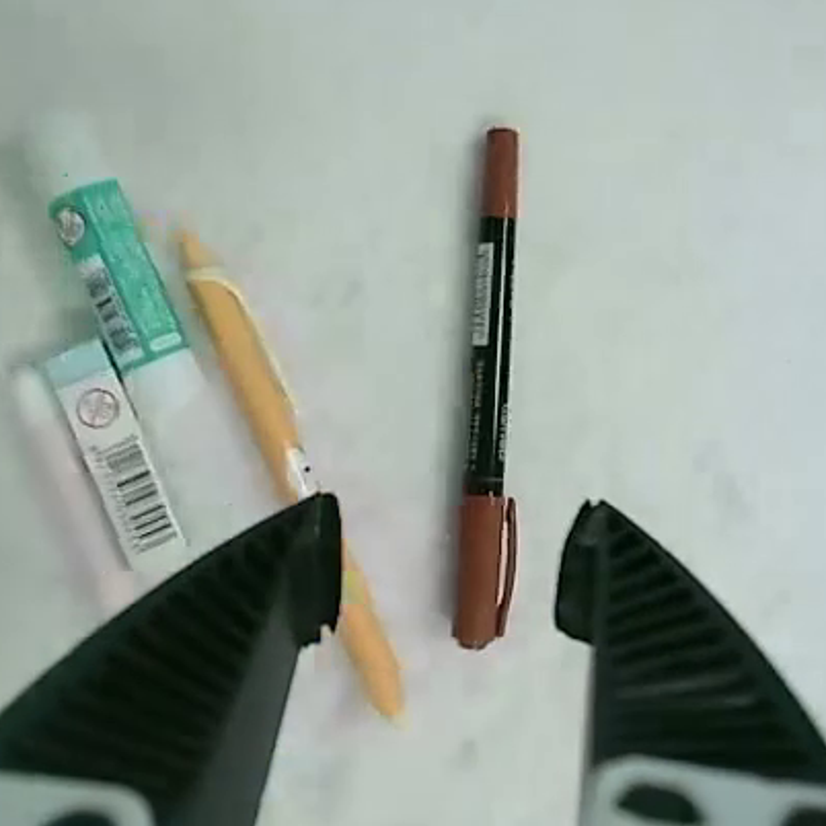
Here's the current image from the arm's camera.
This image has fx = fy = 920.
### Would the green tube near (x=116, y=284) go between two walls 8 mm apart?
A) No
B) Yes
A

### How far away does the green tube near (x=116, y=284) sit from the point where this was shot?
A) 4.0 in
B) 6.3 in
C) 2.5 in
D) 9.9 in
D

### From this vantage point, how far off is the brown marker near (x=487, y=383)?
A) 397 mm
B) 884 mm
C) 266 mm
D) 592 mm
C

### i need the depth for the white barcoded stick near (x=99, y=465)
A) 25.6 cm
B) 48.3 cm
A

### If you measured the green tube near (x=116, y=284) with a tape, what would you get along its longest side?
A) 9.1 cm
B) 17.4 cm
A

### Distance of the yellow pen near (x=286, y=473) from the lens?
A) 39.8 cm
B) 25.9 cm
B

